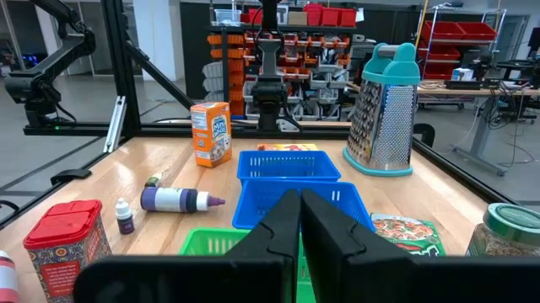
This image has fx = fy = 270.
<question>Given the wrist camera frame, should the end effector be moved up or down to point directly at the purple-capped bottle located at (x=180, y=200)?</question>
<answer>down</answer>
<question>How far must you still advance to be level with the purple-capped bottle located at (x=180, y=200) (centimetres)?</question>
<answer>24.4 centimeters</answer>
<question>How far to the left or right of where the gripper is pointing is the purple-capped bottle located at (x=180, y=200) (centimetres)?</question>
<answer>14.1 centimeters to the left</answer>
